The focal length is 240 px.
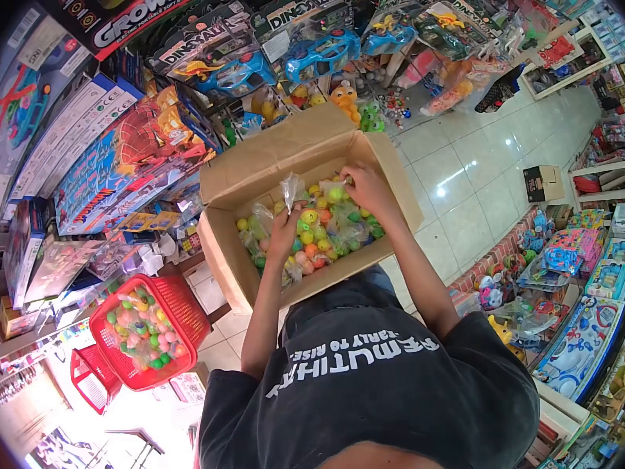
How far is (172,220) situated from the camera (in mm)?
807

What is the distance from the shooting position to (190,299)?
0.675 m

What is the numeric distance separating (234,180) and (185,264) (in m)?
0.469

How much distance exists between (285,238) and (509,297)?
195.0 centimetres

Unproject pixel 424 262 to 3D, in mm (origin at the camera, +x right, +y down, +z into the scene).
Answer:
(205, 52, 409)

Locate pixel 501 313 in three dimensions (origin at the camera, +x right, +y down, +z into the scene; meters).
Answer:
(0.951, 0.400, 0.891)

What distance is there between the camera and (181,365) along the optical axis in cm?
60.4

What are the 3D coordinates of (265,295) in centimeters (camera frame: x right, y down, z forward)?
(-9.2, 11.8, 45.3)

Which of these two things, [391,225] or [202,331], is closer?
[391,225]

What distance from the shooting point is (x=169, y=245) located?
48.88 inches

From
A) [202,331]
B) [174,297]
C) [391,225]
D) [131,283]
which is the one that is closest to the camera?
[391,225]

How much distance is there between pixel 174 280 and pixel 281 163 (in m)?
0.484

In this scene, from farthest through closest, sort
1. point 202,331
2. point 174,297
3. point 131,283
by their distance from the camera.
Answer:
point 202,331
point 174,297
point 131,283

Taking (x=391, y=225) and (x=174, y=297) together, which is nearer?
(x=391, y=225)

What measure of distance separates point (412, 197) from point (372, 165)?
143 millimetres

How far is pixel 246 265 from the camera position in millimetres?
623

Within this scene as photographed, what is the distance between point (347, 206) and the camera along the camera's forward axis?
66.5 cm

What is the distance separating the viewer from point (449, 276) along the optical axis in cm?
145.1

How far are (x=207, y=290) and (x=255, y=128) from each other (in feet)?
3.813

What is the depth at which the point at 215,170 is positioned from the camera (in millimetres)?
522

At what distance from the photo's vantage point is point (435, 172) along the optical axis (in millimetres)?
1416

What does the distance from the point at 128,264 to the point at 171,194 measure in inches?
36.51

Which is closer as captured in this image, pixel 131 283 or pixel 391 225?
pixel 391 225
